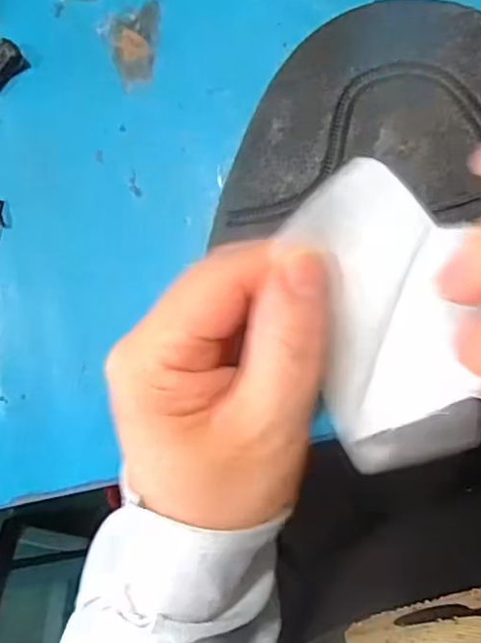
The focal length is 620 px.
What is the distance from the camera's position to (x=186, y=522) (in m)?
0.19

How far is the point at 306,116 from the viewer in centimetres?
27.8

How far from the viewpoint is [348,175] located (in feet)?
0.58

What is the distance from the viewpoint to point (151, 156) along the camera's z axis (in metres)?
0.33

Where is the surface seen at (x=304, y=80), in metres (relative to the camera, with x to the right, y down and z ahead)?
(0.030, -0.108, 0.280)

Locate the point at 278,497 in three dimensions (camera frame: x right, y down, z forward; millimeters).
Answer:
(12, 53, 189)

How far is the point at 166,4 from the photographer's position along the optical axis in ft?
1.09

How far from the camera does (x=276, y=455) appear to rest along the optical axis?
184mm

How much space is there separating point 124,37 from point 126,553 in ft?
0.85

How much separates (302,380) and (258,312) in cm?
2.3

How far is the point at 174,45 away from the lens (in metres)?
0.33

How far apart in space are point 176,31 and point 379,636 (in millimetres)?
294

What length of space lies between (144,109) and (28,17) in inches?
3.34

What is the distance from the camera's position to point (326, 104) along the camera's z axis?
277 millimetres

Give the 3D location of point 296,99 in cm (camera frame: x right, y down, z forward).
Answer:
(2.6, -9.9, 27.9)

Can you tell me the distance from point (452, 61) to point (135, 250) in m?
0.17

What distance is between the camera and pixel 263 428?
18.0cm
